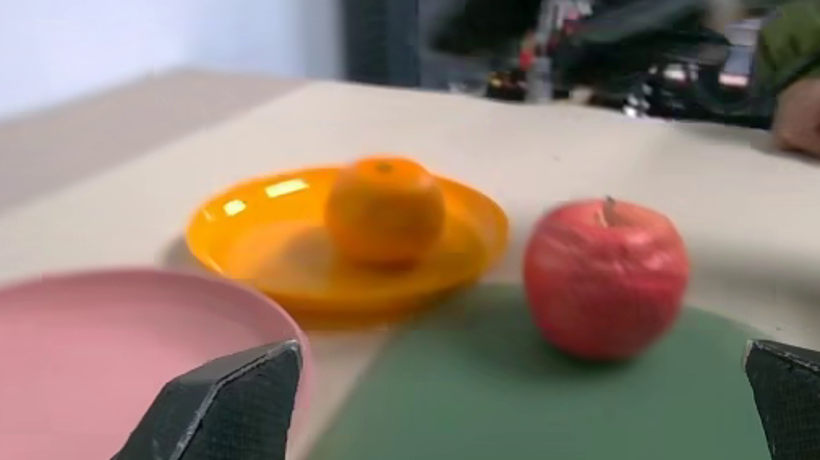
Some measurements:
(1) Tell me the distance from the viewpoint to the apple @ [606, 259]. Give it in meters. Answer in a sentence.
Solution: The z-distance from the camera to the apple @ [606, 259] is 0.283 m.
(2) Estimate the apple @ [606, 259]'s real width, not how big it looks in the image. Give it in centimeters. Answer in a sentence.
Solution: The width of the apple @ [606, 259] is 7.6 cm.
